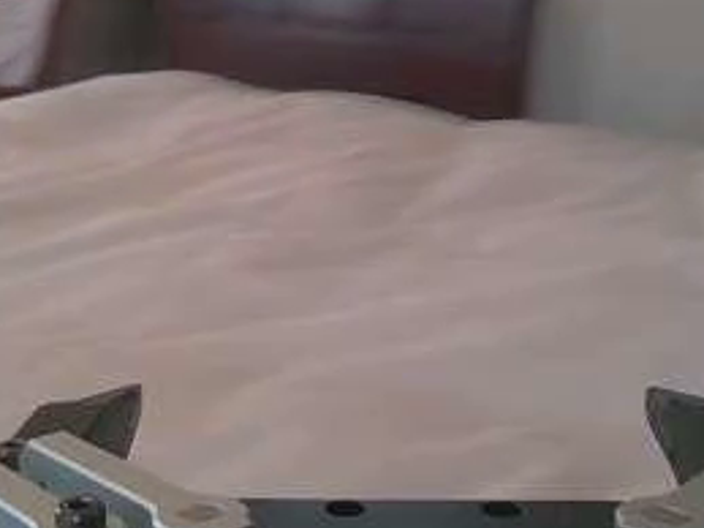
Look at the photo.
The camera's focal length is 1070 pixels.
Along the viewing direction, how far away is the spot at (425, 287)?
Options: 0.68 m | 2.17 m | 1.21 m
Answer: 0.68 m
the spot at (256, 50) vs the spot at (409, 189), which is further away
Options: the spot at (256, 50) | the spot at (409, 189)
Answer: the spot at (256, 50)
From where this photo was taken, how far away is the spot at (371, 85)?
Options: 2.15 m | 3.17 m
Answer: 3.17 m
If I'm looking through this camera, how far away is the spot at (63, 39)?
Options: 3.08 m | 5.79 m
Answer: 3.08 m
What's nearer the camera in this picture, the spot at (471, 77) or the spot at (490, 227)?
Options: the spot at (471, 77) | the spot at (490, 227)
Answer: the spot at (490, 227)
